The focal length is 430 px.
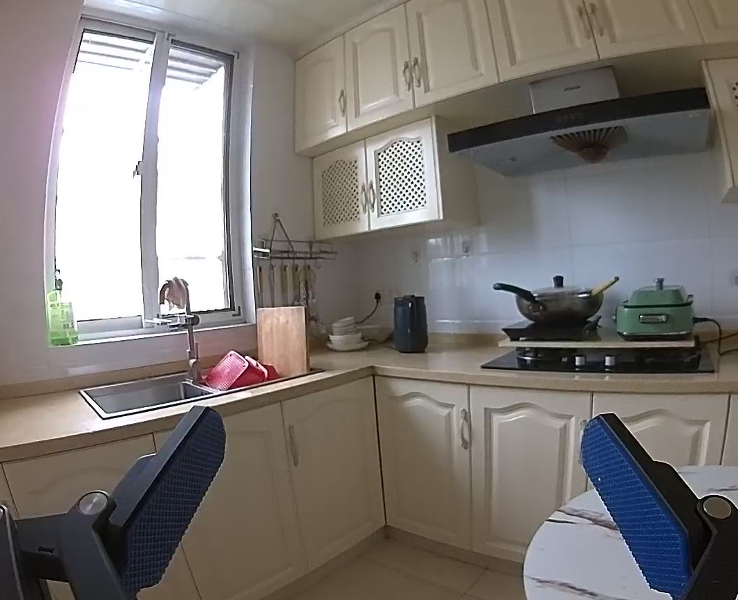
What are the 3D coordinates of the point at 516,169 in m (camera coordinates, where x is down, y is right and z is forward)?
(-0.531, 0.598, 1.647)

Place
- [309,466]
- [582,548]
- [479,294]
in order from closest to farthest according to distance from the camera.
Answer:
[582,548] → [309,466] → [479,294]

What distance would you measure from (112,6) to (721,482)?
252.7 cm

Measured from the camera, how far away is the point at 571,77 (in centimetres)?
125.9

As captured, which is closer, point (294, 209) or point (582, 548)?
point (582, 548)

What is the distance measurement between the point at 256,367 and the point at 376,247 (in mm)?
1086

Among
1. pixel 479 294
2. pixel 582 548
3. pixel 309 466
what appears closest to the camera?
pixel 582 548

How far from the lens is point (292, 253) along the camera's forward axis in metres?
1.998

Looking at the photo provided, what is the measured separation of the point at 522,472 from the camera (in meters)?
1.186

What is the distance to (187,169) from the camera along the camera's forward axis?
1760 millimetres

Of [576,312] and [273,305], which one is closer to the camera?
[576,312]

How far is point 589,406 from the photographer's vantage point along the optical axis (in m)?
1.063

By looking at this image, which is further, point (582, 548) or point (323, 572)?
point (323, 572)

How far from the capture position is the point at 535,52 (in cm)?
128.8

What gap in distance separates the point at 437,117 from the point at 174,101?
1197 mm

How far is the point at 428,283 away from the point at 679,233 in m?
1.153

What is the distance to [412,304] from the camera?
1.724 m

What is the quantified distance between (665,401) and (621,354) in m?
0.256

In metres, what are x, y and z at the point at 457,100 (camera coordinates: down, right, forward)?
(-0.772, 0.336, 1.535)

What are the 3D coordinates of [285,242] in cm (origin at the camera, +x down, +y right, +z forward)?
(-26.5, -38.9, 198.6)

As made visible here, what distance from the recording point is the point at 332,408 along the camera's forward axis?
1372 millimetres

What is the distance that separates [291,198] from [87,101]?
1.084m

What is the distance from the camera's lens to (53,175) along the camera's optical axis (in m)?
1.260
